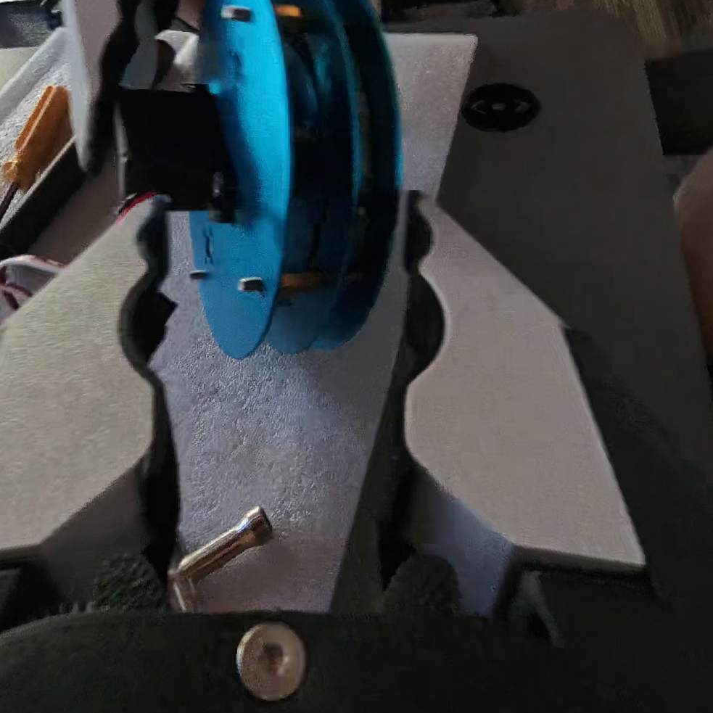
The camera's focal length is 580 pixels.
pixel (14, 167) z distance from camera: 26.3 centimetres
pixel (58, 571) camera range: 6.6 centimetres
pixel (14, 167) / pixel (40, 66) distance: 11.6 centimetres
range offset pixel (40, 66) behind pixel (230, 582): 14.3 centimetres
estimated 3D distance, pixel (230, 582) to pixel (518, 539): 13.6 centimetres
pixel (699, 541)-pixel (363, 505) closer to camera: pixel (699, 541)
